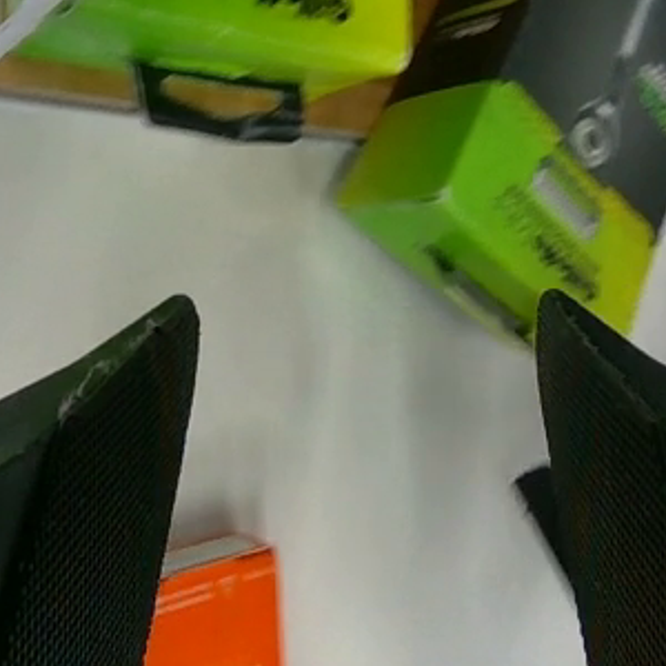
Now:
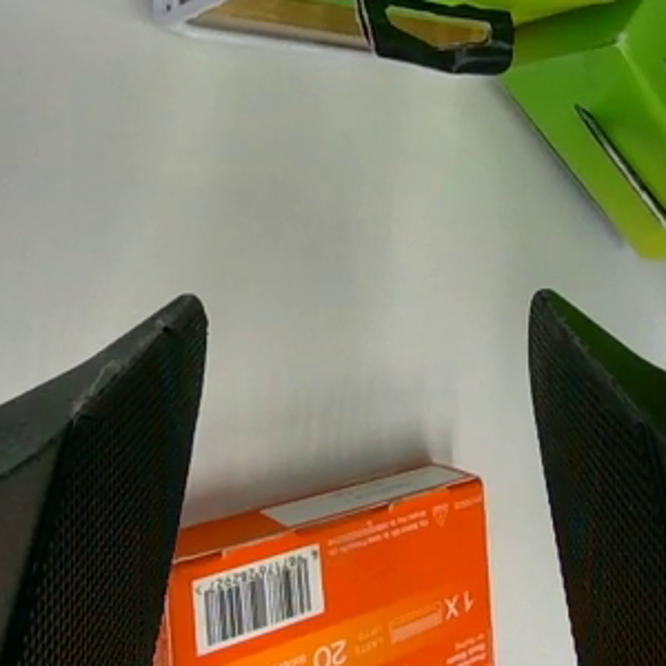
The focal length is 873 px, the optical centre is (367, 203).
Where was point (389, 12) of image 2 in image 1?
[167, 82]
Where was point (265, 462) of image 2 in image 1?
hidden
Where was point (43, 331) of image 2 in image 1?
out of view
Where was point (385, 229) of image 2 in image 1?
hidden
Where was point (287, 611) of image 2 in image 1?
out of view
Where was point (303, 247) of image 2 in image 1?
[93, 314]
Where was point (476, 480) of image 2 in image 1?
[267, 551]
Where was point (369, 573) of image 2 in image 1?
hidden
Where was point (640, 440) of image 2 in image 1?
on the gripper
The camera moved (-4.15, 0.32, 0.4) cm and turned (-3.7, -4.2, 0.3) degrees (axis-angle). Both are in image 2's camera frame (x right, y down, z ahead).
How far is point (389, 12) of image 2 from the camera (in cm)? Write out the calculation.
Same point in image 1: (167, 82)
Lens distortion: small
With the camera's turn undone = (167, 82) rotated by (3.7, 4.2, -0.3) degrees = (231, 27)
Disparity in x = 231 - 389 = -158 px
Pixels from centre = 231 - 367 = -136 px
Depth = (focal length * move right - pixels from centre * move ahead) / disparity = (873 * (-4.15) - (-136) * 0.4) / (-158) = (-3622.95 - (-54.4)) / (-158) = -3568.55 / (-158) = 22.6 cm
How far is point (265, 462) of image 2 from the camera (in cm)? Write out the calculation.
Same point in image 1: hidden, so can't triangulate
Depth ≈ 24.3 cm
